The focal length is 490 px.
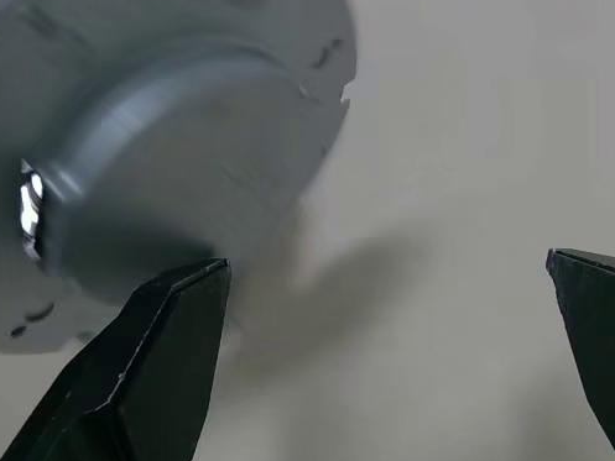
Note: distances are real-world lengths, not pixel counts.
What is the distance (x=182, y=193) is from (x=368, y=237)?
101mm

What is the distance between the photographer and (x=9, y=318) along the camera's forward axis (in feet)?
0.282

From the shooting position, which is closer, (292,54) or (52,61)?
(52,61)

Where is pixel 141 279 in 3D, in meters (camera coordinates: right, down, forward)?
(-0.030, 0.009, 0.091)

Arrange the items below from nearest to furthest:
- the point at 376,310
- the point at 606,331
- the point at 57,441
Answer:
the point at 57,441
the point at 606,331
the point at 376,310

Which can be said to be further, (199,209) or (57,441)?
(199,209)

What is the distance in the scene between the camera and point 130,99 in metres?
0.072

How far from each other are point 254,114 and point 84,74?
0.028 meters

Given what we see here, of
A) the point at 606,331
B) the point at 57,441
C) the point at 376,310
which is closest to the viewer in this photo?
the point at 57,441

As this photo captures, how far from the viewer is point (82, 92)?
0.070 m

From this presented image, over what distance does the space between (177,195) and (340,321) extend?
92mm

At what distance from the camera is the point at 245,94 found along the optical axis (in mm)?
82

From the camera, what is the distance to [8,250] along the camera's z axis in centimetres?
7.7

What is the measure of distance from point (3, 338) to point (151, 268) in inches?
1.10

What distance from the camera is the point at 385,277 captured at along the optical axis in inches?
6.81

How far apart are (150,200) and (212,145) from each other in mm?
14

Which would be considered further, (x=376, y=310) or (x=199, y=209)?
(x=376, y=310)

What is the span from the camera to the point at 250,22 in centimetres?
8.1

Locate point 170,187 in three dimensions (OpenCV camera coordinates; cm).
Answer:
(-2.3, -0.7, 8.2)

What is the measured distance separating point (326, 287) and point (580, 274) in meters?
0.091

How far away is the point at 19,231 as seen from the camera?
0.076 m

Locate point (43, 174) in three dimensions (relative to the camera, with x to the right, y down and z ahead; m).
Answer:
(-0.038, -0.008, 0.072)

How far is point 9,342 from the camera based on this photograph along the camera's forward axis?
91mm
